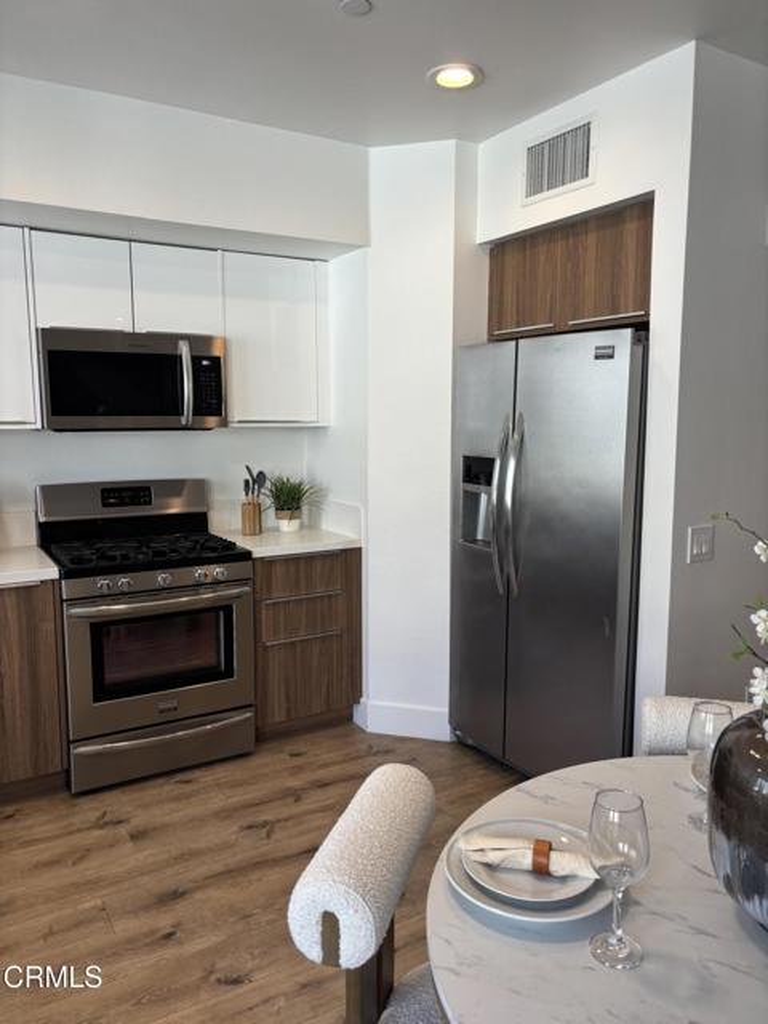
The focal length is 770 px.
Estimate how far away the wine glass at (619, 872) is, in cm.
109.4
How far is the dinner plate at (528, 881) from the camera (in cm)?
125.9
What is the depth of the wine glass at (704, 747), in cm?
140.9
